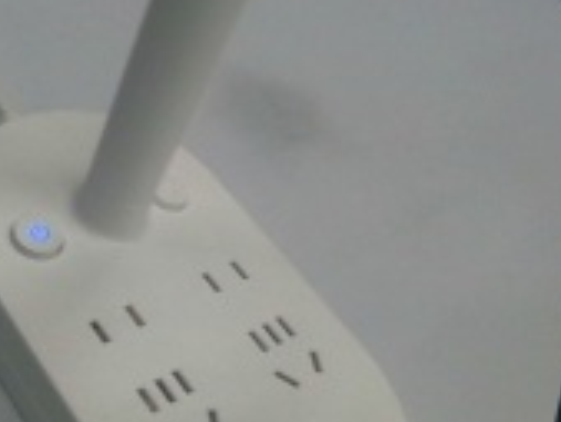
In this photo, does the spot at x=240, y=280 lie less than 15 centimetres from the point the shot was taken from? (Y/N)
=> N
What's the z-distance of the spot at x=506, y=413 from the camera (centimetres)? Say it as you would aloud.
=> twenty-nine centimetres
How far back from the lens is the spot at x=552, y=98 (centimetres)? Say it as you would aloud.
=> fifty-one centimetres
